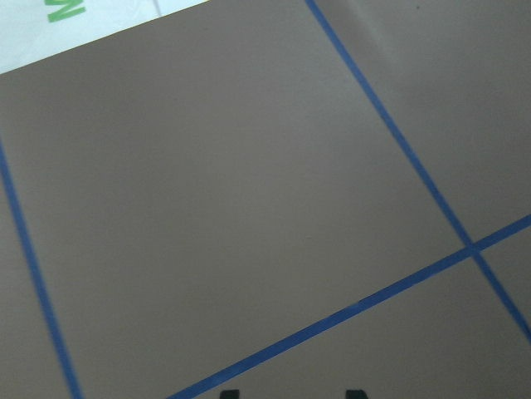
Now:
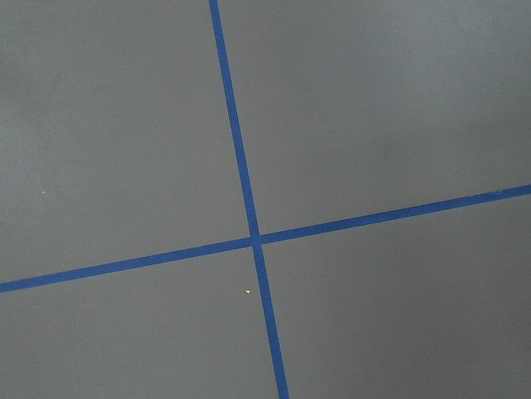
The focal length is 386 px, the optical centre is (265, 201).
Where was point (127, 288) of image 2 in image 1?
out of view
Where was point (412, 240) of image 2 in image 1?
[283, 385]
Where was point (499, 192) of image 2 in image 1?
[365, 300]
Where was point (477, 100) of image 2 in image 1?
[319, 203]
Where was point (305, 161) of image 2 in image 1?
[147, 322]
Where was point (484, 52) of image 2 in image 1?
[316, 149]
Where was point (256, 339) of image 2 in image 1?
out of view
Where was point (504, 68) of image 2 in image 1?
[340, 161]
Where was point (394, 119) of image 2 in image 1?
[237, 246]
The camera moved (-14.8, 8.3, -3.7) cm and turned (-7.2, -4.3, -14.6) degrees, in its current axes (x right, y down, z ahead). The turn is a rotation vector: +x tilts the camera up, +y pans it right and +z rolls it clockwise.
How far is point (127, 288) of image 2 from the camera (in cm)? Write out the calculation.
In image 1: out of view, so can't triangulate
Estimated depth ~ 40.1 cm
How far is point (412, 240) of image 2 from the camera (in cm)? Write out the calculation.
In image 1: (283, 385)
Lens distortion: small
Without the rotation = (283, 385) rotated by (7.2, 4.3, 14.6) degrees = (271, 332)
Disparity in x = 271 - 412 = -141 px
Pixels from centre = 271 - 265 = 6 px
Depth = (focal length * move right - pixels from centre * move ahead) / disparity = (386 * (-14.8) - 6 * (-3.7)) / (-141) = (-5712.8 - (-22.2)) / (-141) = -5690.6 / (-141) = 40.4 cm
